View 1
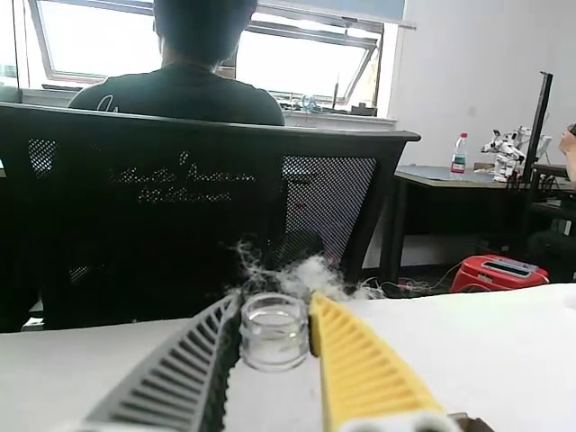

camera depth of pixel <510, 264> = 175 cm
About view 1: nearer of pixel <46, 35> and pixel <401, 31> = Pixel <46, 35>
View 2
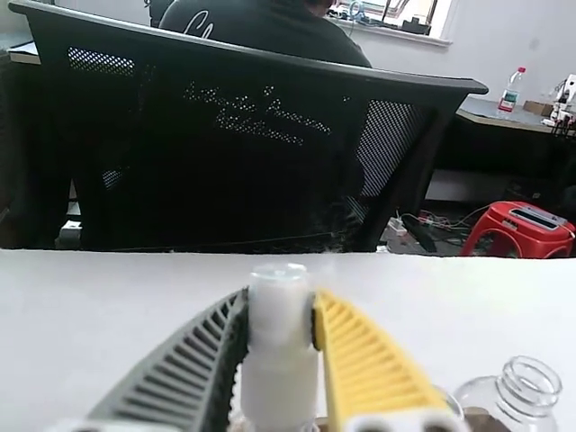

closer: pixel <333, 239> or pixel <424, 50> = Pixel <333, 239>
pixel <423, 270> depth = 43 cm
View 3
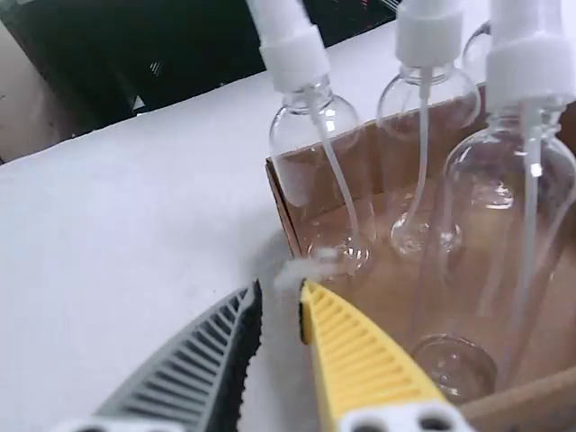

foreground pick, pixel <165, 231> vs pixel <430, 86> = Pixel <430, 86>
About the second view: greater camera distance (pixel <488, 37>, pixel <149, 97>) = Pixel <488, 37>
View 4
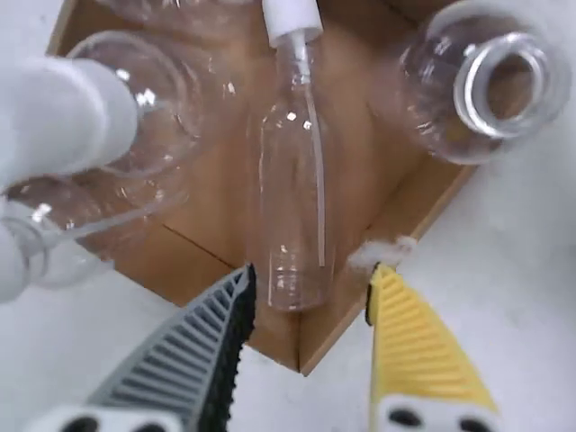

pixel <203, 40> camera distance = 19 cm
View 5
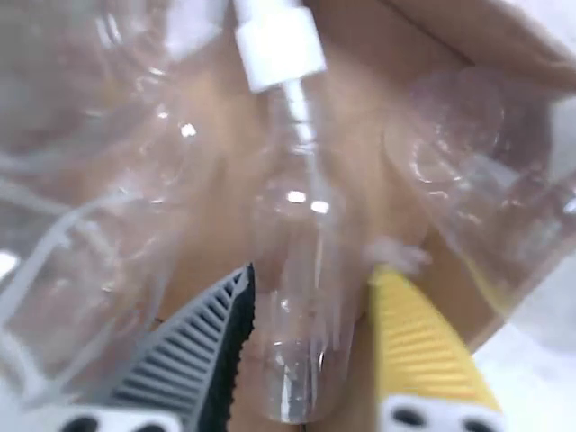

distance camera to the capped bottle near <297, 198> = 14 cm
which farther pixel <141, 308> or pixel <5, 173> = Pixel <141, 308>
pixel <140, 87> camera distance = 14 cm
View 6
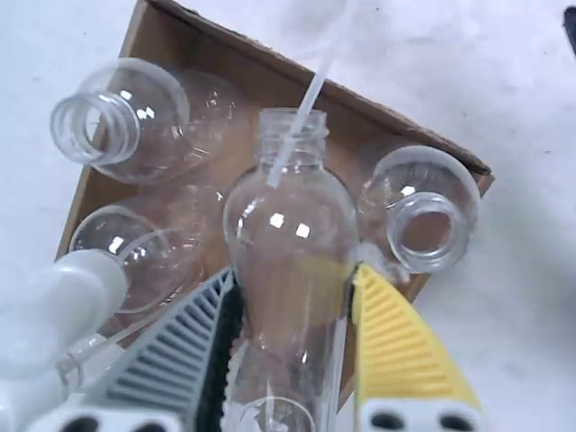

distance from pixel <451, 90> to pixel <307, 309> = 14 cm
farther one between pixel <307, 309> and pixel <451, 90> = Pixel <451, 90>
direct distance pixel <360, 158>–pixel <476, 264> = 8 cm
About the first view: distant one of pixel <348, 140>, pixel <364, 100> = Pixel <364, 100>
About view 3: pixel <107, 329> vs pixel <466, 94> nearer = Pixel <466, 94>
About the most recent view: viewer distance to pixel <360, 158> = 21 cm
